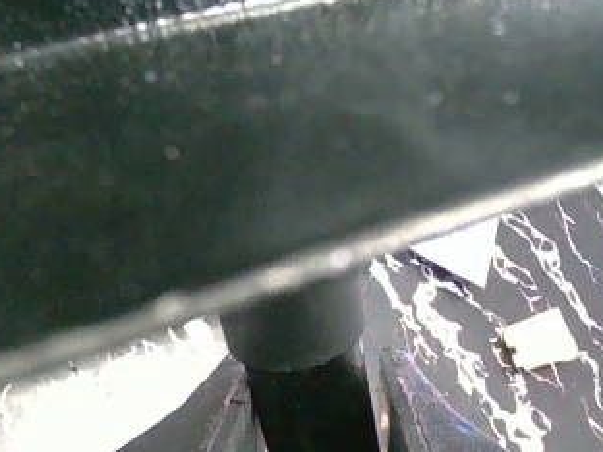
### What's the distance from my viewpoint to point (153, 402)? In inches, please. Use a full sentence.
Point (153, 402) has a depth from the camera of 16.5 inches.

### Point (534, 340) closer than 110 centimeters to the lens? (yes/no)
yes

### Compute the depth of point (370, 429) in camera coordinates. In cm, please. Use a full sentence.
Seen from the camera, point (370, 429) lies at a depth of 12.1 centimeters.

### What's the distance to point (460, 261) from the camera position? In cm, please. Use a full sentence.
The camera is separated from point (460, 261) by 56.0 centimeters.

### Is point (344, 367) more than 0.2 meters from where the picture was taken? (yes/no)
no

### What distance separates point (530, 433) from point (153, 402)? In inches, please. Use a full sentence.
The distance separating point (530, 433) and point (153, 402) is roughly 10.6 inches.

